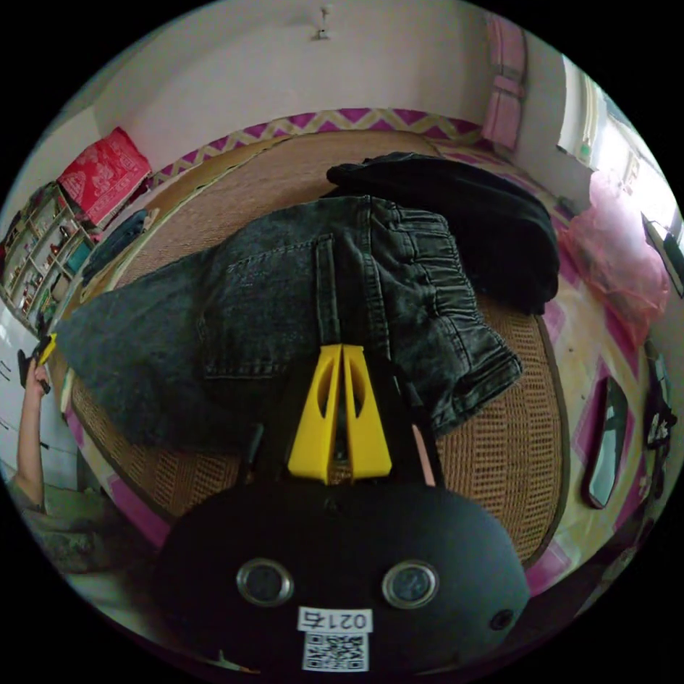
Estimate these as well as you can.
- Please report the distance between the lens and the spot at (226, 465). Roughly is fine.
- I'd estimate 0.14 meters.
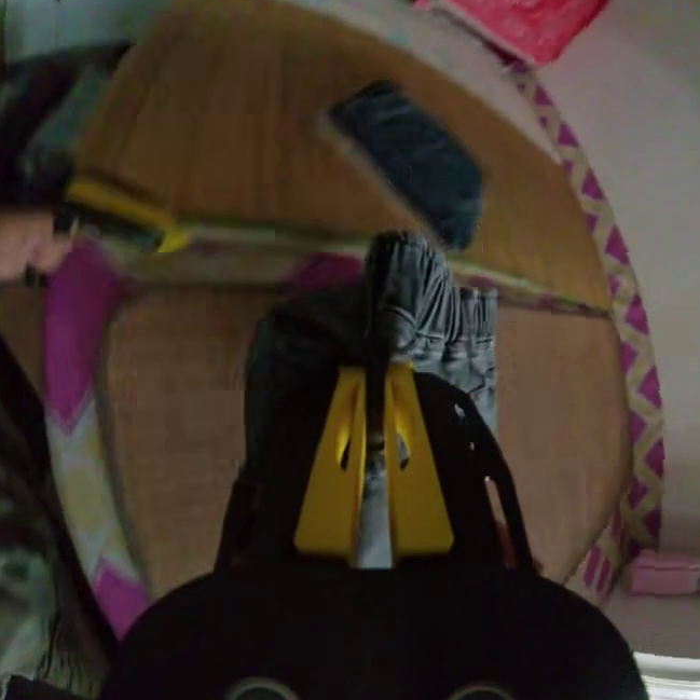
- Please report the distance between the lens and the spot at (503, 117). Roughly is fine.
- I'd estimate 1.02 meters.
